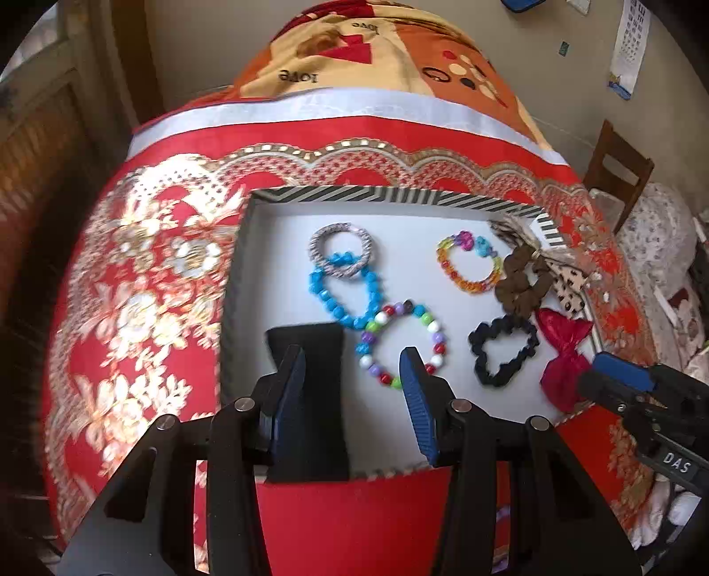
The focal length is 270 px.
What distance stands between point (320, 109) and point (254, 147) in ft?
0.305

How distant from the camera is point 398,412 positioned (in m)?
0.179

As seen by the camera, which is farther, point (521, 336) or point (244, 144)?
point (244, 144)

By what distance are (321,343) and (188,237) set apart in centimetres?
18.2

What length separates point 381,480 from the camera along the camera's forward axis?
0.155 meters

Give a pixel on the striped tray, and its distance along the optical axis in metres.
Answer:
(390,195), 0.245 metres

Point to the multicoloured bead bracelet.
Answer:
(401, 343)

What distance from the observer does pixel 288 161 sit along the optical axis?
260mm

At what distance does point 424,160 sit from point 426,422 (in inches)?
11.28

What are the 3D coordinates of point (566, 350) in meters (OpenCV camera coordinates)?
(0.198, 0.055, 0.190)

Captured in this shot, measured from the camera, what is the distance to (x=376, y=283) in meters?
0.220

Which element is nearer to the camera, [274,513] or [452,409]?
[452,409]

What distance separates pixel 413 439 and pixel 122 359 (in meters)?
0.249

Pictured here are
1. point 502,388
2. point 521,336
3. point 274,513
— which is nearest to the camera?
point 274,513

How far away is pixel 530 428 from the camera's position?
0.063 metres

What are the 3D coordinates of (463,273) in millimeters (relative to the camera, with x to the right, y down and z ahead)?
(106, -17, 243)

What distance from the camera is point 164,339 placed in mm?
187

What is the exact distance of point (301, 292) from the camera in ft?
0.715

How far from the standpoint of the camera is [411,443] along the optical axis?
0.168 metres
